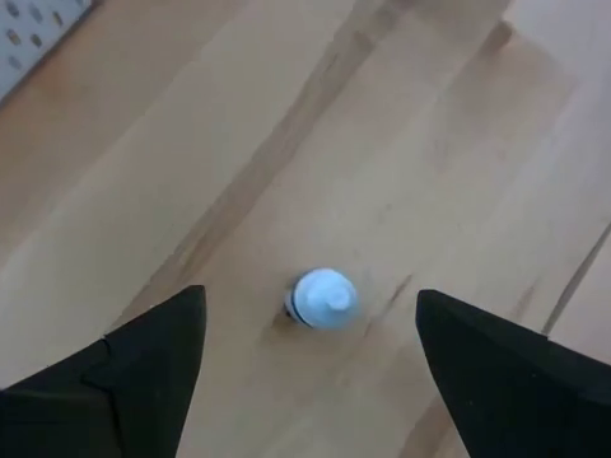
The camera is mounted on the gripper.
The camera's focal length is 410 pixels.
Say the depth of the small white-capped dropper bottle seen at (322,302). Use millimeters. ~111 mm
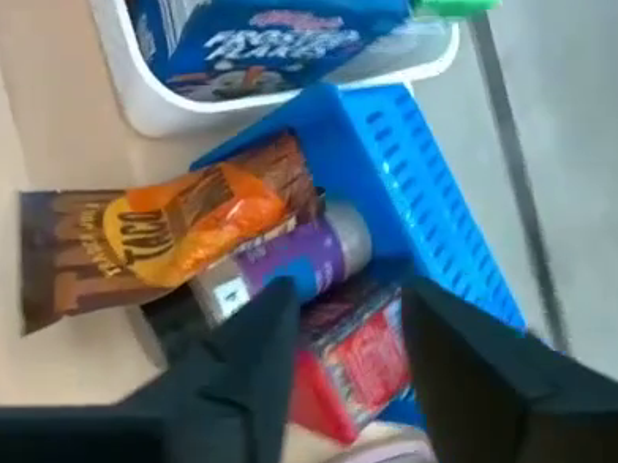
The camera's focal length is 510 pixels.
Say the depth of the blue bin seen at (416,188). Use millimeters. ~197 mm
